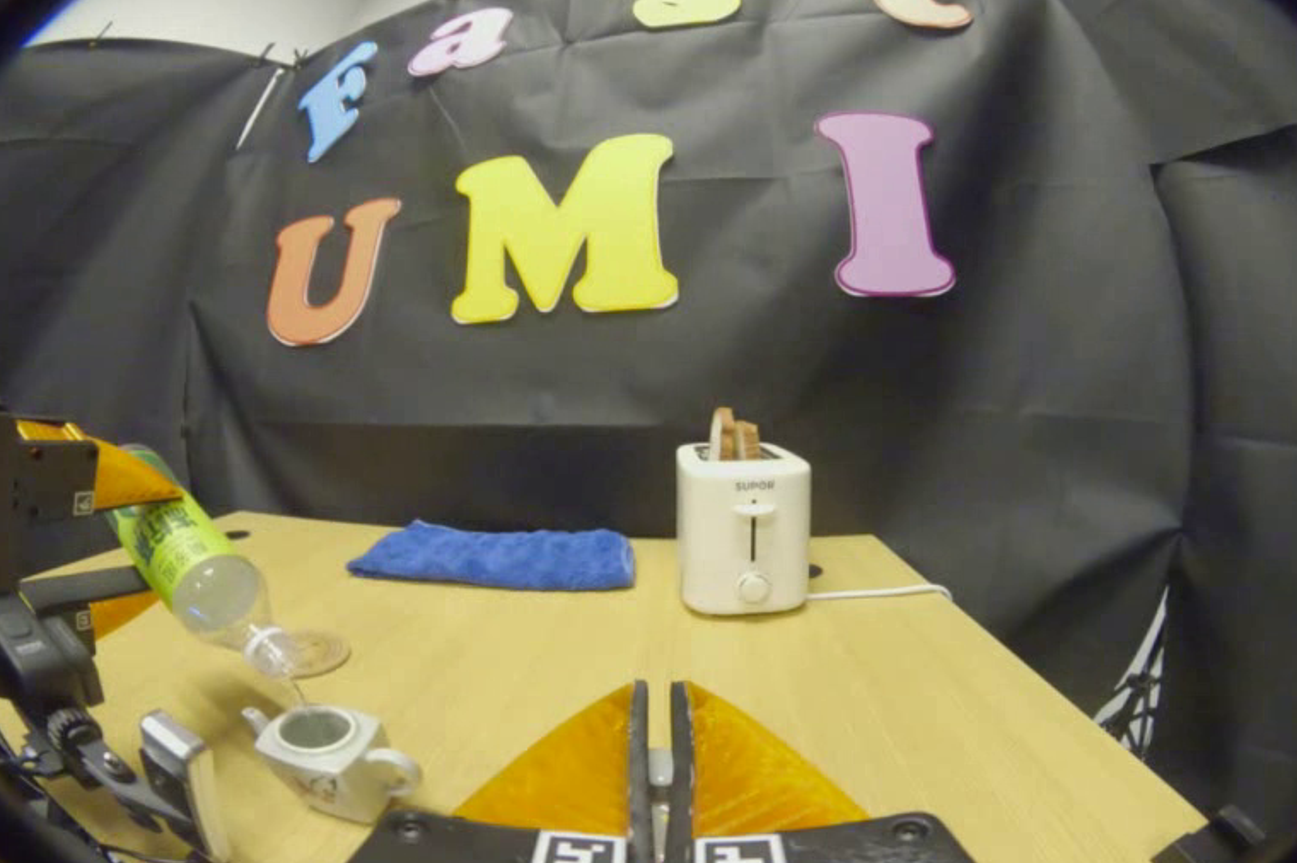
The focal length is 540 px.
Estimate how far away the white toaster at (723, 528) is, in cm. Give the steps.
Actual span ≈ 12.6 cm
Opposite edges: (678, 528), (809, 528)
Span in pixels = 809 - 678 = 131 px
Depth = focal length × actual span / span in pixels = 540 × 12.6 / 131 = 51.9 cm
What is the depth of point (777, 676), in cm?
38.6
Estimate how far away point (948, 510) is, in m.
0.677
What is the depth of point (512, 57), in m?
0.732
